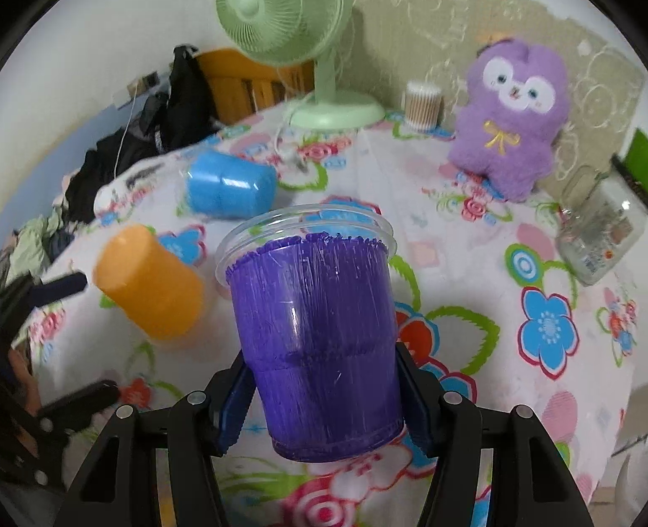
Operator: Need depth of the purple cup at column 313, row 330 from the camera. [inches]
Robot: 2.9
Operator: Do you think the spot at column 373, row 196 or the spot at column 473, row 325 is closer to the camera?
Robot: spot at column 473, row 325
Operator: please estimate depth for the spot at column 163, row 345
[inches]
Robot: 6.9
Operator: How far is the spot at column 303, row 108 located from the spot at column 167, row 375? [inches]
Robot: 15.9
Operator: The spot at column 167, row 375 vs the spot at column 396, row 156: is the first one nearer the camera?
Robot: yep
